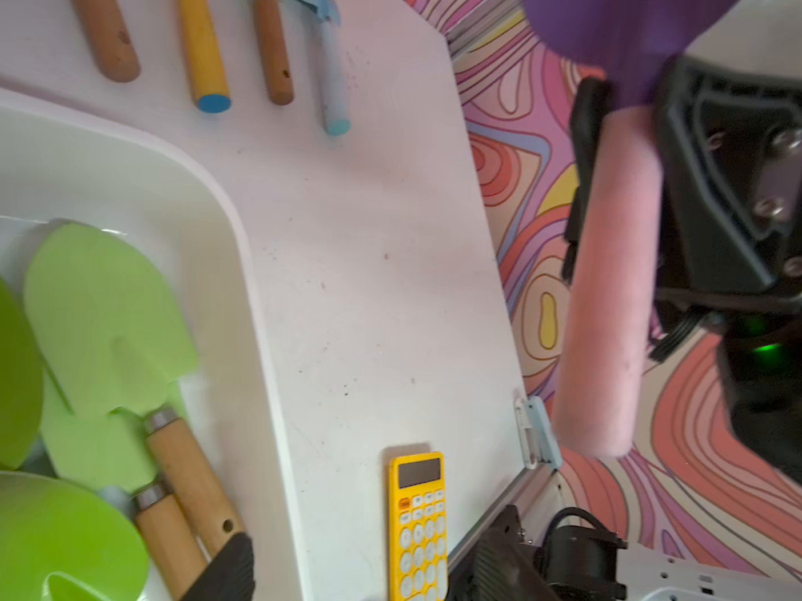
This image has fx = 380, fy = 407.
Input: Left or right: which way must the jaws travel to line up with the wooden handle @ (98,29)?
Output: Left
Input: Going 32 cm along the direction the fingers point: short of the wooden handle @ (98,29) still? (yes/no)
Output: No
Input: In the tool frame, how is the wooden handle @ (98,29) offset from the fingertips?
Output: Left: 16.2 cm, then up: 14.0 cm, then forward: 22.5 cm
